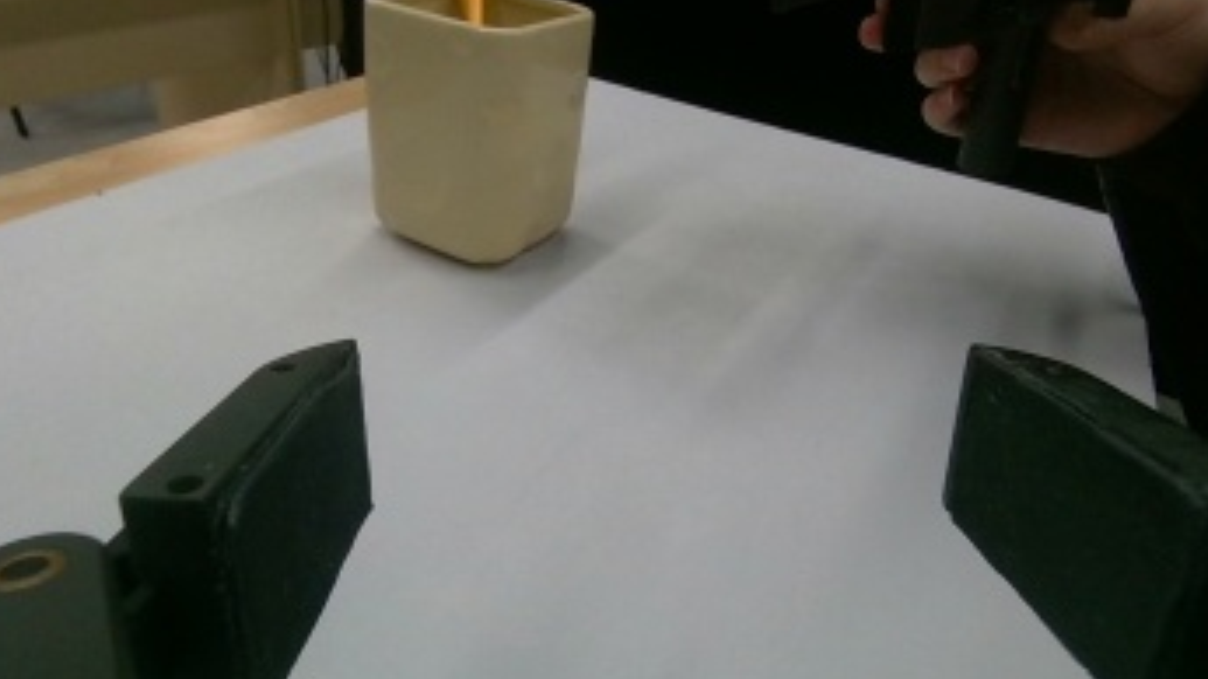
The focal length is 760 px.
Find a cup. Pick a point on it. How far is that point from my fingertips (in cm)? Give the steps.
Where the fingertips would meet: pixel (650, 421), depth ~ 11.2 cm
Cup: pixel (474, 89), depth ~ 31.5 cm
Forward = object depth - fingertip depth = 31.5 - 11.2 = 20.3 cm
Right of the fingertips ~ -5.4 cm
Down from the fingertips ~ -12.6 cm
Total distance = sqrt(forward**2 + right**2 + down**2) = sqrt(20.3**2 + (-5.4)**2 + (-12.6)**2) = 24.5 cm
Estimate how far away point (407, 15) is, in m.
0.310
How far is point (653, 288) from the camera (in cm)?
36.9
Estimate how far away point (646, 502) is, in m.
0.255
